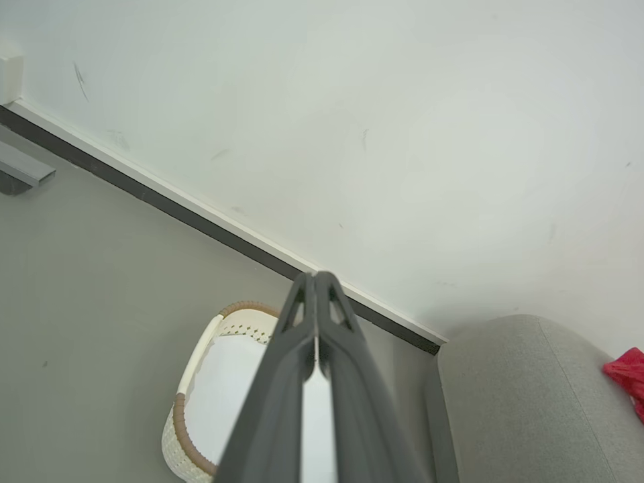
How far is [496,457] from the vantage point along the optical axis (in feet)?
1.691

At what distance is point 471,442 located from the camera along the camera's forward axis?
56.5 cm

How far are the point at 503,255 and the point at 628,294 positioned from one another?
32.9 centimetres

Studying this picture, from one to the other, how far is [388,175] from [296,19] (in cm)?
29.8

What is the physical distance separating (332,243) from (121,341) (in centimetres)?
44.4

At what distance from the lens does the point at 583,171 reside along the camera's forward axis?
1.961 ft

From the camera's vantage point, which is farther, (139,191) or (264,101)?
(139,191)

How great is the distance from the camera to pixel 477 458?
0.540 meters

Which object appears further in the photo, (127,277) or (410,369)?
(410,369)

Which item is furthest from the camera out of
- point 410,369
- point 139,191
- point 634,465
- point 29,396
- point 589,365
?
point 410,369

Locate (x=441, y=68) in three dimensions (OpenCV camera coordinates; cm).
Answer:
(18.6, -26.9, 52.2)

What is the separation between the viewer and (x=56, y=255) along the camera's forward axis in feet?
1.681

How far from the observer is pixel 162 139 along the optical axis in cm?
62.3

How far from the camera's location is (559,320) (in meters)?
0.820

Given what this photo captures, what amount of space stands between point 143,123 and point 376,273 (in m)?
0.577

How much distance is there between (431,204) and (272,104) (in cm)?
35.5

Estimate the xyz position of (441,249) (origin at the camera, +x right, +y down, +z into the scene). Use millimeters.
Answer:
(259, 17, 723)

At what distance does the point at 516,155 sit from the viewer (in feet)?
1.944

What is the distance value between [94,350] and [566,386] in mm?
732

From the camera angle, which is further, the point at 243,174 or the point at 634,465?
the point at 243,174

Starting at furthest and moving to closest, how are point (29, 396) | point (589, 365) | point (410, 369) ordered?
point (410, 369)
point (589, 365)
point (29, 396)

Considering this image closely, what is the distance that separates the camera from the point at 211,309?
0.615m

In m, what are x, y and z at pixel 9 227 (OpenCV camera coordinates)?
(-0.507, -0.023, 0.496)
